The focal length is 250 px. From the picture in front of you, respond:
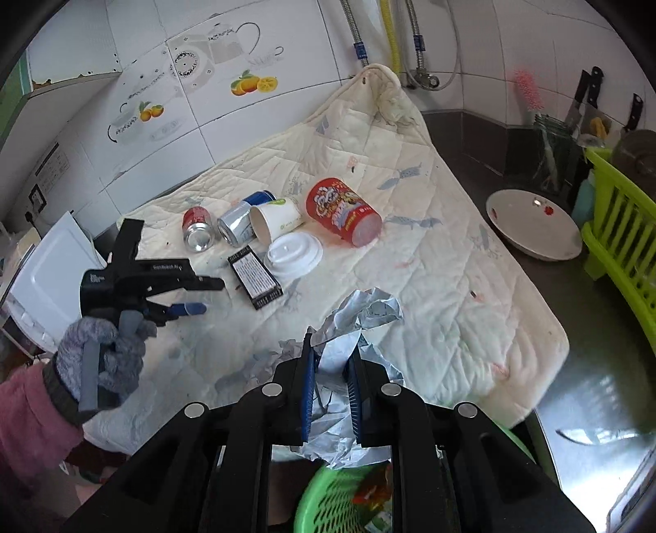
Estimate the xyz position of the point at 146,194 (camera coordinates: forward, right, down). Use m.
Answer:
(0.503, -0.467, -0.220)

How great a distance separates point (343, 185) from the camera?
1.206ft

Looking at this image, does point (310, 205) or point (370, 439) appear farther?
point (310, 205)

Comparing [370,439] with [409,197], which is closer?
[370,439]

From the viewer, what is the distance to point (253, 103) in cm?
43.1

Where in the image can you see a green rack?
[623,229]

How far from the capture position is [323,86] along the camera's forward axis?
1.407 feet

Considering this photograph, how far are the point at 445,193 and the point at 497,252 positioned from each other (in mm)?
140

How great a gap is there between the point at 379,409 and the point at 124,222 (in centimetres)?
31.2

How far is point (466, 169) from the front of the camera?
0.489m

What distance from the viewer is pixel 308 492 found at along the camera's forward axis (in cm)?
19.5

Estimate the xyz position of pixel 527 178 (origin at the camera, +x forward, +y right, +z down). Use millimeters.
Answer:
(419, 472, -237)

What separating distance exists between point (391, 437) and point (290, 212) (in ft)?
1.228

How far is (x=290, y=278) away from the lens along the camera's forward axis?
356mm

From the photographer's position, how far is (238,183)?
515 mm

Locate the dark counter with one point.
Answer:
(594, 328)

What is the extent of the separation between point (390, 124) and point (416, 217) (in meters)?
0.204

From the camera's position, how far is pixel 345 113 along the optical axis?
37.1 cm

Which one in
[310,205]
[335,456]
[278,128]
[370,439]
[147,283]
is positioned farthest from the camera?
[278,128]

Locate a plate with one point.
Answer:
(533,229)
